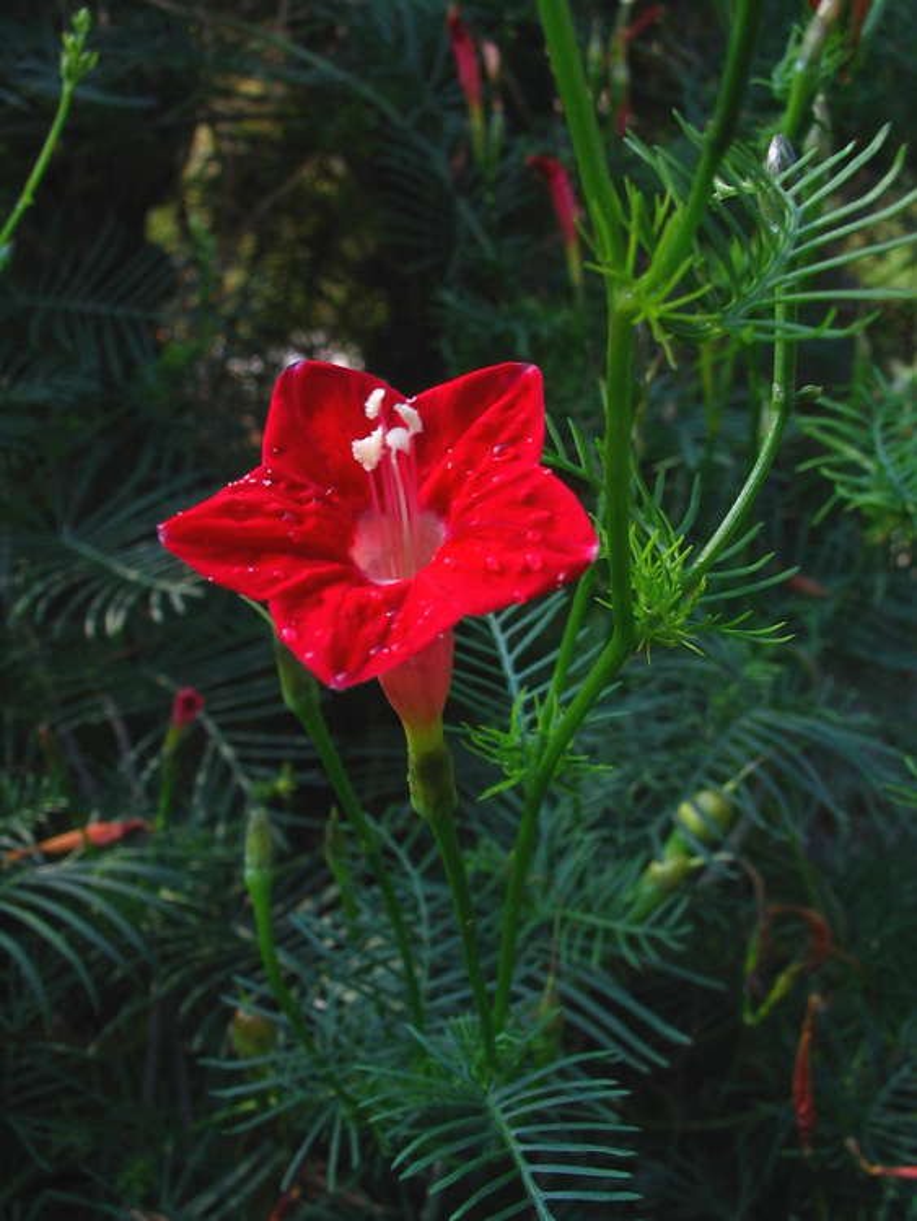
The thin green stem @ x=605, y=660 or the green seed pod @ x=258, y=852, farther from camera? the green seed pod
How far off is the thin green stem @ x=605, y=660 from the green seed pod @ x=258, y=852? approx. 0.034m
